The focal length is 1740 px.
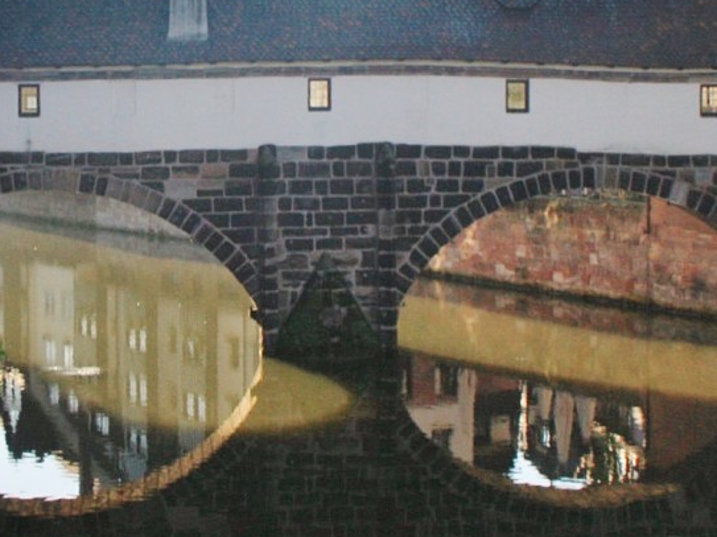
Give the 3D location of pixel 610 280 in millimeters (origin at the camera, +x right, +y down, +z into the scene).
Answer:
(4578, 218, 31381)

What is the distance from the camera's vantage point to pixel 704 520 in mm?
15457

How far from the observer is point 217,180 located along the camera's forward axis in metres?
23.4

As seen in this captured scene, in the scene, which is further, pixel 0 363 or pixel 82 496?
pixel 0 363

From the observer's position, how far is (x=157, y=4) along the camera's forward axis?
2418cm

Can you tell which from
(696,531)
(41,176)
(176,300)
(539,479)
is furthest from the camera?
(176,300)

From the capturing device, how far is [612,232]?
31122 mm

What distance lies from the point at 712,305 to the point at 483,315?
4552 mm

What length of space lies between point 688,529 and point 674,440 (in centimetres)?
414

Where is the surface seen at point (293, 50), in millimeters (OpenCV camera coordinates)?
(-868, -2932, 23467)

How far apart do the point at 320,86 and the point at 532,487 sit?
7.92m

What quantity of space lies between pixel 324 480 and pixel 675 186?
8.82 meters

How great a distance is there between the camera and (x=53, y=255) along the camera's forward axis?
143 feet

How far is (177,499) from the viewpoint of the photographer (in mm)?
16437

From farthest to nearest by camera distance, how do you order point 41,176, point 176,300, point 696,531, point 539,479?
1. point 176,300
2. point 41,176
3. point 539,479
4. point 696,531

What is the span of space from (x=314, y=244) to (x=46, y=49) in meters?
4.39

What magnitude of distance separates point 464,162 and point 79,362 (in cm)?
660

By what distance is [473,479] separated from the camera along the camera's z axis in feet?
58.1

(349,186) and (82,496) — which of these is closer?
(82,496)

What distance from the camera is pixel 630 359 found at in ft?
82.3

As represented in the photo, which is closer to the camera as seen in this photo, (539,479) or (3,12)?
(539,479)

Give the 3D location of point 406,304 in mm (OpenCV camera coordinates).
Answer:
(896, 671, 32740)

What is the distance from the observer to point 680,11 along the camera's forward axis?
79.6 feet
